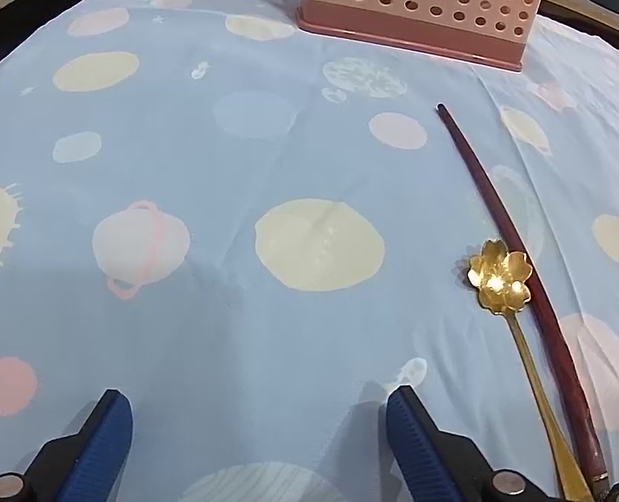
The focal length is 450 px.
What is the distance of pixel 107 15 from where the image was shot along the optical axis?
0.291 meters

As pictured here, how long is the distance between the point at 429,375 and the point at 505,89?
9.13 inches

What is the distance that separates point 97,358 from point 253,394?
4.8 cm

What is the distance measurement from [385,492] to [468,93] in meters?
0.239

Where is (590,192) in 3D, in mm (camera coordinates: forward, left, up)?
(215, -157, 34)

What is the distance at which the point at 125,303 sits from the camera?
135mm

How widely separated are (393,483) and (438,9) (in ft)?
1.006

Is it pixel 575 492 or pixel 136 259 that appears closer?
pixel 575 492

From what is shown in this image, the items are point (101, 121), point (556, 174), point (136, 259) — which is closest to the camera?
point (136, 259)

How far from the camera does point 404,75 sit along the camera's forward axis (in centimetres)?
26.6

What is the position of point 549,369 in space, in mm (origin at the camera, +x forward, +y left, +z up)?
(139, -85, -40)

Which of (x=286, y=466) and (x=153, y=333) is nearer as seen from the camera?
(x=286, y=466)

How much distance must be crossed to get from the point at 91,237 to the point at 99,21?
0.228 m

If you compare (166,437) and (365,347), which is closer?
(166,437)

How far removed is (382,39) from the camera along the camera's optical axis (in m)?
0.300

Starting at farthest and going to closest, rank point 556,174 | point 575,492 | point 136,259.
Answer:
point 556,174
point 136,259
point 575,492

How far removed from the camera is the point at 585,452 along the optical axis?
11.8 cm

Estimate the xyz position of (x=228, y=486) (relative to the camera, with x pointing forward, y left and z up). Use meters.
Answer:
(0.103, 0.019, -0.060)

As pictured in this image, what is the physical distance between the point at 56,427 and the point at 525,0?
0.385 meters

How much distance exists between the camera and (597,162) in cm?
23.9

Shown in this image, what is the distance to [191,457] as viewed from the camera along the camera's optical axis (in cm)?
10.7

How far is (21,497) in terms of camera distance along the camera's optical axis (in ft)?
0.195

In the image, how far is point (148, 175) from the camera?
0.176 metres
